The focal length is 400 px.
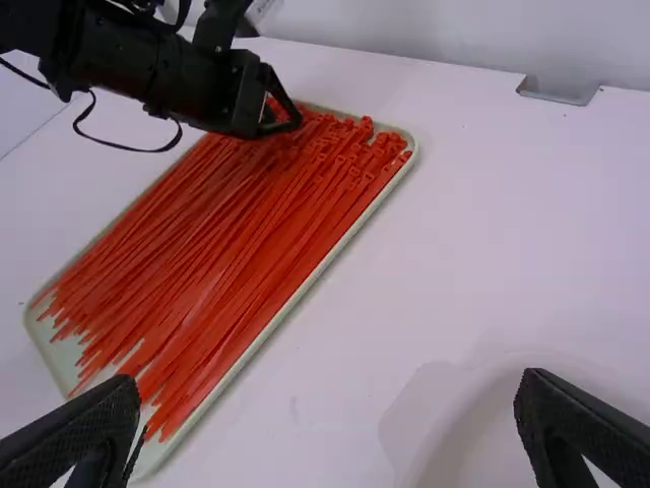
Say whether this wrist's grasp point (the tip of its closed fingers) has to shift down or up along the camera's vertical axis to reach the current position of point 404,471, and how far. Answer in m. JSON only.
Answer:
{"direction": "down", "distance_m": 0.076}

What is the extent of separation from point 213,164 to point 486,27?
0.321 meters

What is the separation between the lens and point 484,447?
223 millimetres

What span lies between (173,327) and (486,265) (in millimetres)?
258

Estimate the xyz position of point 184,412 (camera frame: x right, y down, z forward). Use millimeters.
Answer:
(-105, 121, 294)

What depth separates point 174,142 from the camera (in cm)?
51.8

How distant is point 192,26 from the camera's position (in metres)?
0.750

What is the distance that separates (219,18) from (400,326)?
280 mm

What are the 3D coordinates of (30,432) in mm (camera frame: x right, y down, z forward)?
(-50, 31, 66)

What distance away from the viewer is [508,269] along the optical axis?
0.283 m

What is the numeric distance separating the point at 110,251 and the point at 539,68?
484 mm

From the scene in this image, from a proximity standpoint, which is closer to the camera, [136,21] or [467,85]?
[136,21]

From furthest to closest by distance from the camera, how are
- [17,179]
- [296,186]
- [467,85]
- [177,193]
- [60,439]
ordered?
[17,179]
[177,193]
[467,85]
[296,186]
[60,439]

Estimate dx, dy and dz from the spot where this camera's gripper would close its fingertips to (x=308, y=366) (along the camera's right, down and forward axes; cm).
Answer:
(-1.4, 5.1, 19.5)

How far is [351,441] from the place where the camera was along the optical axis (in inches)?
9.94

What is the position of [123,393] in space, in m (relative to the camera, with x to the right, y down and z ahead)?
(-0.045, 0.033, 0.089)

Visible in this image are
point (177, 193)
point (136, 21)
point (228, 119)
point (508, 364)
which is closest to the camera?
point (508, 364)

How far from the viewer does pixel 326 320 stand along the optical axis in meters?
0.306

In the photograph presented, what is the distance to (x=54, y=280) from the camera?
0.432 m

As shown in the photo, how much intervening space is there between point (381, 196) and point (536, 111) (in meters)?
0.166

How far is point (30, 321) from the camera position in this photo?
410 millimetres

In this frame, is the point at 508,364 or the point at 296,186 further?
the point at 296,186

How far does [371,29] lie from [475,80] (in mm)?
169

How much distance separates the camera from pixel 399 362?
0.890 feet

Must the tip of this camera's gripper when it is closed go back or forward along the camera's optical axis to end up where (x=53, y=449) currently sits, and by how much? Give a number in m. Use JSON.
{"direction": "back", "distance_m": 0.028}

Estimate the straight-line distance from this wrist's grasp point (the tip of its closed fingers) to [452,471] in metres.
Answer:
0.166
